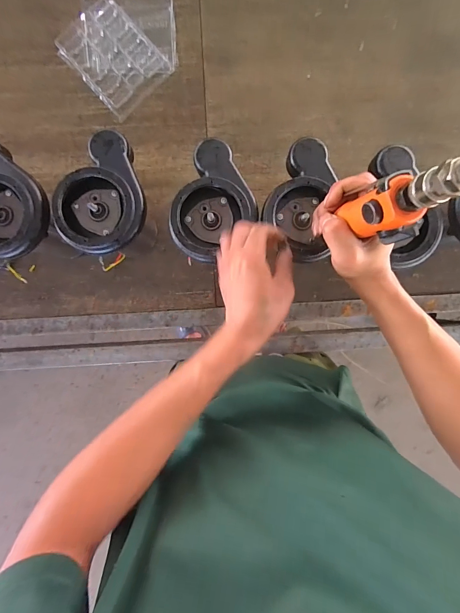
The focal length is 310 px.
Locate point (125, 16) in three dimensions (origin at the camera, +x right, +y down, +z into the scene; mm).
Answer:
(-194, -542, 545)

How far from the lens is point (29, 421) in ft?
4.790

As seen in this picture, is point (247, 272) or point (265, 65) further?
point (265, 65)

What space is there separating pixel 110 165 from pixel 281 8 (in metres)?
0.511

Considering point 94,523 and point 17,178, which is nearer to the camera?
point 94,523

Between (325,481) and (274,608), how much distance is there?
0.305 ft

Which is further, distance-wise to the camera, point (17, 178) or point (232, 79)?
point (232, 79)

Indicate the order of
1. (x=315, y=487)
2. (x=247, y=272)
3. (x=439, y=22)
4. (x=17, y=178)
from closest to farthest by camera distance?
(x=315, y=487) < (x=247, y=272) < (x=17, y=178) < (x=439, y=22)

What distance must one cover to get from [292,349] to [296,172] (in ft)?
1.087

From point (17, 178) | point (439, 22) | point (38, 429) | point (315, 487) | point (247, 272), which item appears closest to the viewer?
point (315, 487)

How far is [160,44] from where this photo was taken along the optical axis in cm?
57.6

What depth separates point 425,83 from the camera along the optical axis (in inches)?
22.70

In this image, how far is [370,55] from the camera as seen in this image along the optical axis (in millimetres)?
578

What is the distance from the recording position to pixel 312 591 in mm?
195

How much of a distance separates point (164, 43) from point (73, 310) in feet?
1.824

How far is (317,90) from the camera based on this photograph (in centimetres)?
58.1

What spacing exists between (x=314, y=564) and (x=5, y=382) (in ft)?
5.125

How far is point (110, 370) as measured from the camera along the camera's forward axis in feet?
4.793

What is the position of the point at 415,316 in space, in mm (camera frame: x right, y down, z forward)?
(196, 9, 317)

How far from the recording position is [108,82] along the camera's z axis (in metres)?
0.550

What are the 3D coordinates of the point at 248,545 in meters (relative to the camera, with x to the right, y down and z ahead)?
(0.014, 0.168, 0.228)

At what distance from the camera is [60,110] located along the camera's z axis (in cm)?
59.2

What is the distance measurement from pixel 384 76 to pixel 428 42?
115 millimetres
